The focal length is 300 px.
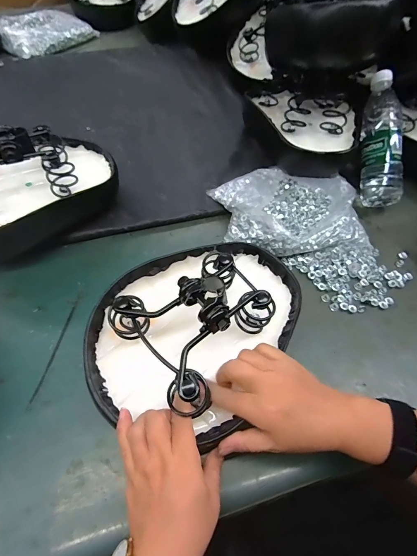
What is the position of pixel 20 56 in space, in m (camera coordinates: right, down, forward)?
(-0.505, -0.594, 0.825)

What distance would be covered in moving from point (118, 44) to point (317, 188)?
0.779m

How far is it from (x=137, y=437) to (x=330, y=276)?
0.366 m

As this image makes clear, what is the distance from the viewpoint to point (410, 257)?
51.8 centimetres

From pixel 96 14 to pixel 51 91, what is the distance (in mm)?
397

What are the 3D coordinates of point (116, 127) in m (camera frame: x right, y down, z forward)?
(-0.203, -0.329, 0.672)

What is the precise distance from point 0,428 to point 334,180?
0.620 meters

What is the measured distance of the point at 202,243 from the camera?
20.73 inches

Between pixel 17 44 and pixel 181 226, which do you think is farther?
pixel 17 44

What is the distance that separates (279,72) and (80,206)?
44.8cm

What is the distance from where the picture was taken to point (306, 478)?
339 mm

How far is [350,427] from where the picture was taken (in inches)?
11.26

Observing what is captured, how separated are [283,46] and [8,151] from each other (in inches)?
18.35

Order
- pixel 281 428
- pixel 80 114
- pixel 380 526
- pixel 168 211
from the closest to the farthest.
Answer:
1. pixel 281 428
2. pixel 380 526
3. pixel 168 211
4. pixel 80 114

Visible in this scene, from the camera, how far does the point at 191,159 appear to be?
619mm

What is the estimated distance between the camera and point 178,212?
0.538m

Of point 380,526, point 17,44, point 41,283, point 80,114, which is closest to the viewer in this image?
point 380,526

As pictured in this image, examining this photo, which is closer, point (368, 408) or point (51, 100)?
point (368, 408)

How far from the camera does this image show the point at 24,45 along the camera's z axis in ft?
2.735

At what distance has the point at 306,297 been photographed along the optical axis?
0.472 meters

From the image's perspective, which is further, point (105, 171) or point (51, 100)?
point (51, 100)

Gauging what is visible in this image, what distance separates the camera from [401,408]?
29.7 centimetres

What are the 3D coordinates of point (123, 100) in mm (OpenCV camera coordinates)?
(-206, -426, 742)
